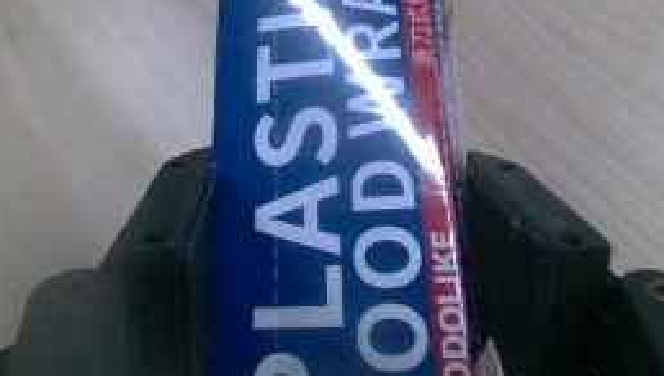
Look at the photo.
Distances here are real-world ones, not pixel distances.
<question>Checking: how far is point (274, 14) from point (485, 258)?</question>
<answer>4.9 cm.</answer>
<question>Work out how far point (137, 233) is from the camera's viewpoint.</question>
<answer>6.9 cm.</answer>
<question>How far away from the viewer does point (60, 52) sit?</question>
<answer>22.1 cm.</answer>
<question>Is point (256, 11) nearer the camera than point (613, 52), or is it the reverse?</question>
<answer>Point (256, 11).</answer>
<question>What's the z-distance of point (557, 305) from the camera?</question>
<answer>7.0 cm.</answer>
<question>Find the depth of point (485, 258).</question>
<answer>8.2 cm.</answer>
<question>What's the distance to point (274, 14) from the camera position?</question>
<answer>8.7 cm.</answer>
